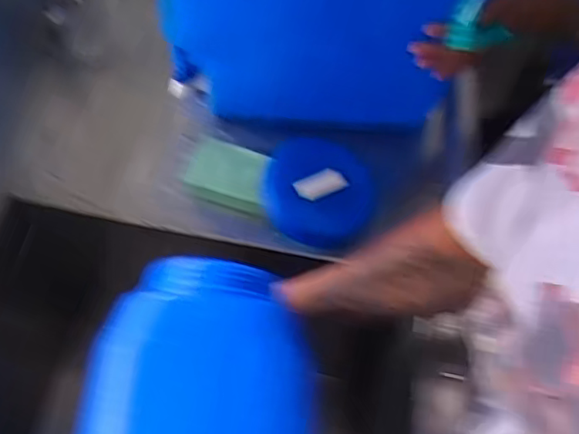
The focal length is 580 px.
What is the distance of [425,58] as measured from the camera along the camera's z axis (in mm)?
587

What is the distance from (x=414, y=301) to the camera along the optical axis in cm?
51.0

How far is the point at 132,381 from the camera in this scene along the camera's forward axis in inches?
17.06

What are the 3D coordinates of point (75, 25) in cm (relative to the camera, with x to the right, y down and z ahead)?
(-29.6, -26.5, 76.6)

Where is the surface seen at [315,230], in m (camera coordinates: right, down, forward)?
(0.026, 0.014, 0.611)

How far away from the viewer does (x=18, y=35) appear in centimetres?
71.3

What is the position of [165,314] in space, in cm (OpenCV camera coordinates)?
(-9.5, 7.4, 44.3)

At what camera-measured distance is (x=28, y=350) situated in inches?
32.57

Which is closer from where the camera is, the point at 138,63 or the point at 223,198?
the point at 223,198

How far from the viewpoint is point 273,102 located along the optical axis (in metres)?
0.689

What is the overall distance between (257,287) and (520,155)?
219 millimetres

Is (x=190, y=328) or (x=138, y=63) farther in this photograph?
(x=138, y=63)

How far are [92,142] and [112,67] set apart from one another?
115mm

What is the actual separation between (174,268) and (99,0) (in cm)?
50.4

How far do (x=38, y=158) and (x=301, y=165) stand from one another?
39.8 centimetres

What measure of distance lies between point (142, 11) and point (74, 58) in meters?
0.147

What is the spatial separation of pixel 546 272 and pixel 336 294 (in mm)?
234

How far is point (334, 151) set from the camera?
25.76 inches

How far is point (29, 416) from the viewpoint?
0.804m

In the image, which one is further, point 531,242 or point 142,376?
point 142,376

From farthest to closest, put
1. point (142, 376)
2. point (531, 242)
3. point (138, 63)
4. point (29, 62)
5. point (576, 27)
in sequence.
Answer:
point (138, 63) → point (29, 62) → point (576, 27) → point (142, 376) → point (531, 242)

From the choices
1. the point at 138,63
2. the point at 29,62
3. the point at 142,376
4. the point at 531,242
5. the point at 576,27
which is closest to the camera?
the point at 531,242

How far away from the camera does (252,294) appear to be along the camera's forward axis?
467 millimetres
